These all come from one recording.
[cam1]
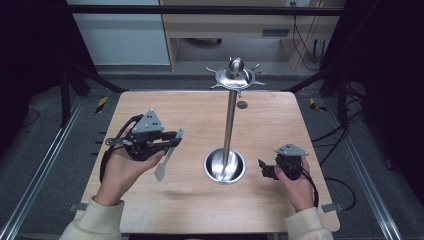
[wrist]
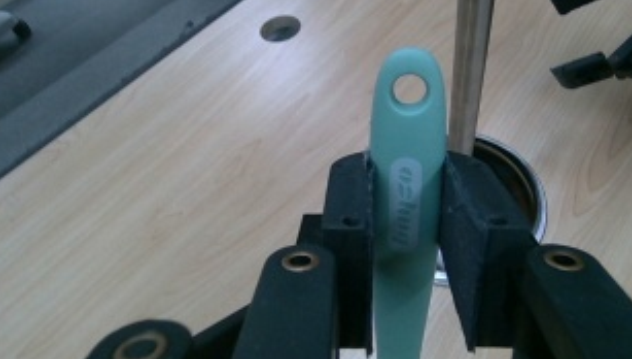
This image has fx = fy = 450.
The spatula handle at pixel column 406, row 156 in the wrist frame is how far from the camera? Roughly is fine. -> 96 mm
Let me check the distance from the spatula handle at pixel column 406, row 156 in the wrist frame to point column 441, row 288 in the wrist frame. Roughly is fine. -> 258 mm
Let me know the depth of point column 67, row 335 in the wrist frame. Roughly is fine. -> 367 mm
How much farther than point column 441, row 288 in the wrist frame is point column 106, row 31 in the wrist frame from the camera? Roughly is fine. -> 1320 mm
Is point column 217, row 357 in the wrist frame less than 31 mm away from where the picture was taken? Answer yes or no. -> no
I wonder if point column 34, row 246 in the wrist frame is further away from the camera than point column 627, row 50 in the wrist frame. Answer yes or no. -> yes
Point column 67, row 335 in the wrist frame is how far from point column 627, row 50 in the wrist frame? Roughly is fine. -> 465 mm
